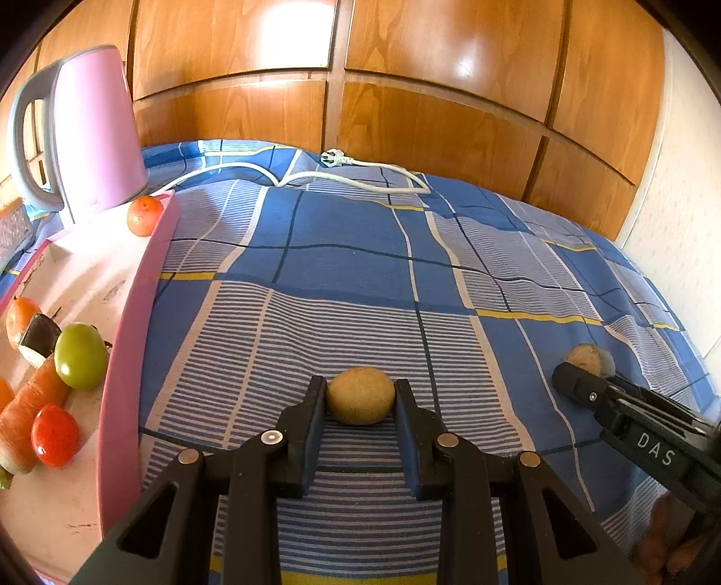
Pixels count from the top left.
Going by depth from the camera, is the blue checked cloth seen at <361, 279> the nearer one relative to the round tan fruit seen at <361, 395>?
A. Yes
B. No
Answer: B.
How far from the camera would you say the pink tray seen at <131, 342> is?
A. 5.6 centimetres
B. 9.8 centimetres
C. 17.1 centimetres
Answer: B.
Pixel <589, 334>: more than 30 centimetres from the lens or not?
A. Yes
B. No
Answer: B.
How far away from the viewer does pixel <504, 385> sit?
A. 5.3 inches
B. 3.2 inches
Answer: A.
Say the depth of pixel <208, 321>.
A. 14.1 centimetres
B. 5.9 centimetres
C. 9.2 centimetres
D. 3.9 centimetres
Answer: A.
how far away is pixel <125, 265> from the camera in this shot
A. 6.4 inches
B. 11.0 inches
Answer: A.
